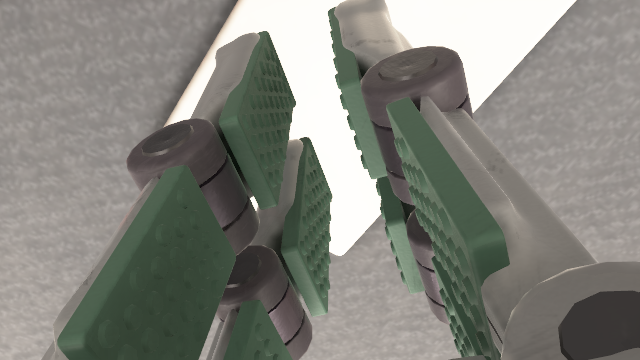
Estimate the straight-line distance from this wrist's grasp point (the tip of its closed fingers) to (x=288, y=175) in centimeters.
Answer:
1.3

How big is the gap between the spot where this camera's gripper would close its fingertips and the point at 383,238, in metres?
0.115

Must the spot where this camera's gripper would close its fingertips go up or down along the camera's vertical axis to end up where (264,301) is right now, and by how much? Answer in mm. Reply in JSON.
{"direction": "down", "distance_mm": 31}

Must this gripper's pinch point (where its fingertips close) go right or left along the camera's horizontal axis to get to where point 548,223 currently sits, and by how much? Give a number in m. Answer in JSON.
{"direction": "right", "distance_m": 0.020}

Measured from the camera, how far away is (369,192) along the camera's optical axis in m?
0.217

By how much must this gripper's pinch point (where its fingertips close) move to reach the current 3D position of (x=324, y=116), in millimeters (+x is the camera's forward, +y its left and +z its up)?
(71, 1, 14)

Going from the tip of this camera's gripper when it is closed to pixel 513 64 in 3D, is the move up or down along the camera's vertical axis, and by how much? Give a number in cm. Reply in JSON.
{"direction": "up", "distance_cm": 3.1}

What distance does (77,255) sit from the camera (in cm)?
24.3

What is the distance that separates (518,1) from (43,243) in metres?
0.211

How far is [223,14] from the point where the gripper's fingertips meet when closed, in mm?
82

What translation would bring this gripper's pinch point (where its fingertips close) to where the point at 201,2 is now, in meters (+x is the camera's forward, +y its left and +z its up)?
(0.055, 0.042, 0.050)

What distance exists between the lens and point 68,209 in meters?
0.230

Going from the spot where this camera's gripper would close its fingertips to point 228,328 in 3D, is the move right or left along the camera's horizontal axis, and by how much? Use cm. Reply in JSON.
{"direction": "left", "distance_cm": 1.9}

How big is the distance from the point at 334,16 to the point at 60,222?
167mm

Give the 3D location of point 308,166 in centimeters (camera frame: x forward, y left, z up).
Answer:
(13.8, 0.3, 0.3)

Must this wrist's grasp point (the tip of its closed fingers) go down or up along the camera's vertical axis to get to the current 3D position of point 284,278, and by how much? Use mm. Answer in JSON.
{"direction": "down", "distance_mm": 28}

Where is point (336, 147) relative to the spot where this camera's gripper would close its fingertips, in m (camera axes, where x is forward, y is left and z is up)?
(0.077, -0.004, 0.004)

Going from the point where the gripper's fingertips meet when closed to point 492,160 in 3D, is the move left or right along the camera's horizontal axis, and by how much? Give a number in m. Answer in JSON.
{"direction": "right", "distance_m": 0.018}

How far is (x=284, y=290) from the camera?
0.351ft

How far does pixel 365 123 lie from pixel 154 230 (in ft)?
0.130
